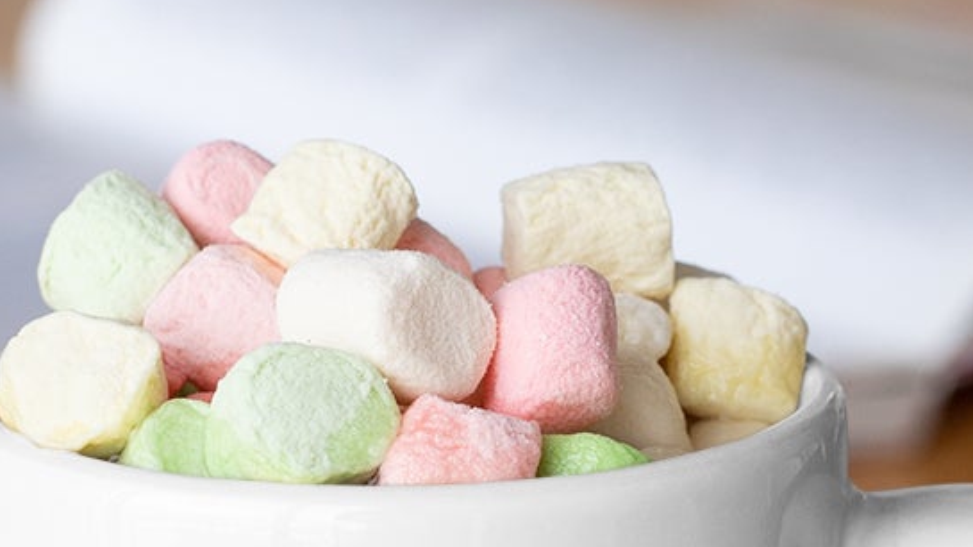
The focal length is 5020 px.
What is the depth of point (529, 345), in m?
0.483
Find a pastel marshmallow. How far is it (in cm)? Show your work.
Position in the image: (393, 319)
Endpoints: (282, 279), (493, 353)
Apparent size = √((493 - 282)² + (353 - 279)²) = 224 px
Real size ≈ 2.1 cm
Depth = focal length × real size / apparent size = 5020 × 2.1 / 224 = 47.1 cm
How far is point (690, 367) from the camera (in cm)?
49.9
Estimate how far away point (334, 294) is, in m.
0.479
